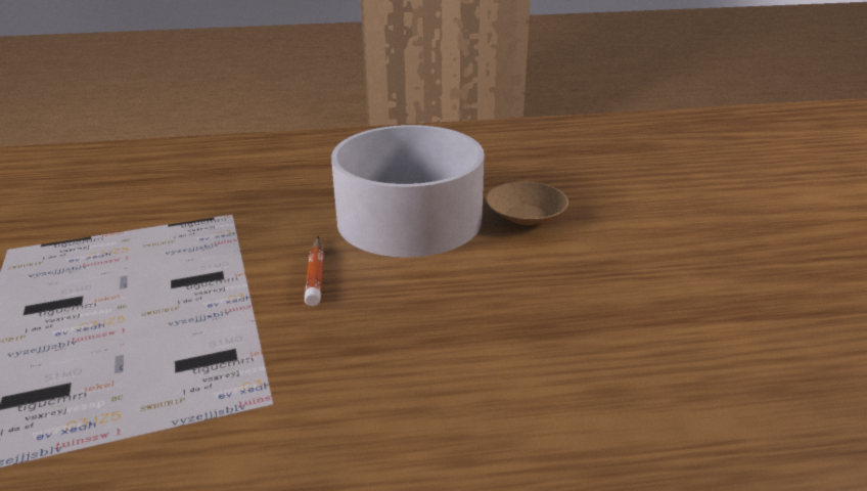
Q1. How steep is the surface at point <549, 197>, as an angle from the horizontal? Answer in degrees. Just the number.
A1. 40

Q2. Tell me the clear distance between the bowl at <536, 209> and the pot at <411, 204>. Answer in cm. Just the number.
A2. 0.4

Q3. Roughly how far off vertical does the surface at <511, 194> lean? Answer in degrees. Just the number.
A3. 51

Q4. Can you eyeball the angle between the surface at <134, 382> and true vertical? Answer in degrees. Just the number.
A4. 90

